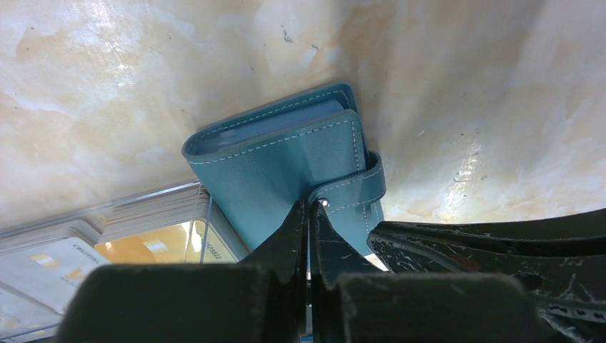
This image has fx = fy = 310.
Looking through the camera, the spot at pixel column 451, row 56 is about thirteen centimetres away.
The camera is separated from the spot at pixel column 286, row 224 by eleven centimetres.
The camera is separated from the spot at pixel column 322, row 40 by twelve centimetres.
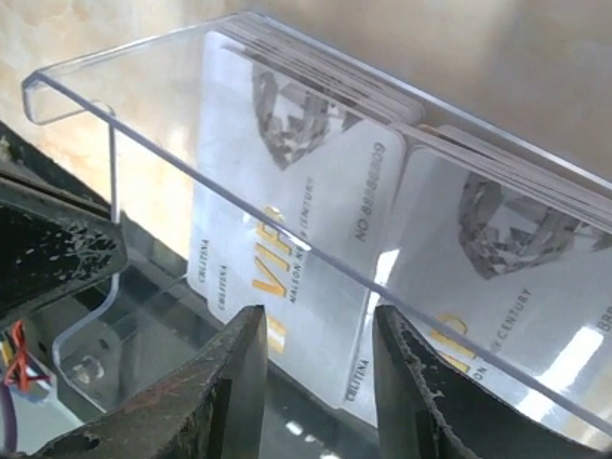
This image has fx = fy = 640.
Looking through the camera, the spot at pixel column 529, row 95 is about thirteen centimetres away.
The camera is separated from the spot at pixel column 467, row 14 by thirteen centimetres.
The camera is separated from the spot at pixel column 205, row 15 by seventeen centimetres.
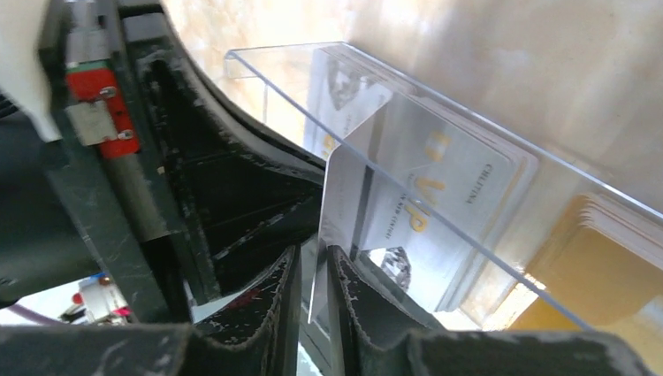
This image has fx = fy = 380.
Looking through the camera, the spot at pixel column 651, row 162 is about eleven centimetres away.
The camera is separated from the spot at pixel column 307, row 29 by twenty-one centimetres.
The camera is separated from the spot at pixel column 275, row 356 by nine centimetres.
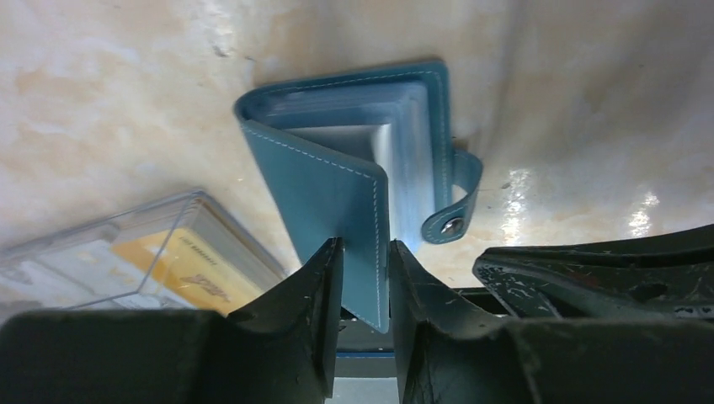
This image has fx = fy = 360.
Looking through the camera, the spot at pixel column 589, row 314 is about twelve centimetres away.
The camera is separated from the spot at pixel column 535, row 111 by fifteen centimetres.
The camera is separated from the spot at pixel column 428, row 49 by thirteen centimetres.
